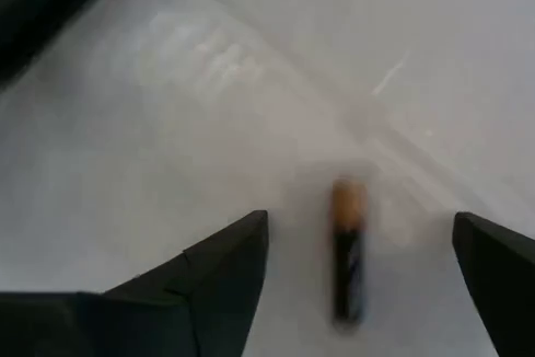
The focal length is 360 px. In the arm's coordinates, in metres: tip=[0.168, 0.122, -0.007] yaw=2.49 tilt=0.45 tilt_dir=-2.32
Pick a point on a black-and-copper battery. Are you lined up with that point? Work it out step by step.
Black-and-copper battery: at (348, 210)
Spot straight below the gripper: (347, 223)
Offset right in the picture ≈ 0.001 m
Offset up in the picture ≈ 0.004 m
Picture right, in the arm's axes = (cos(yaw), sin(yaw)) = (cos(2.49), sin(2.49)) = (-0.795, 0.606)
Picture up, in the arm's axes = (-sin(yaw), cos(yaw)) = (-0.606, -0.795)
Move = offset right × picture right + offset up × picture up = 0.001 × (-0.795, 0.606) + 0.004 × (-0.606, -0.795) = (-0.003, -0.003) m
New position = tip + move = (0.168, 0.122) + (-0.003, -0.003) = (0.165, 0.119) m
Distance to move = √((-0.003)² + (-0.003)²) = 0.004 m
Lined up (within 0.02 m)? 0.004 < 0.02, so yes
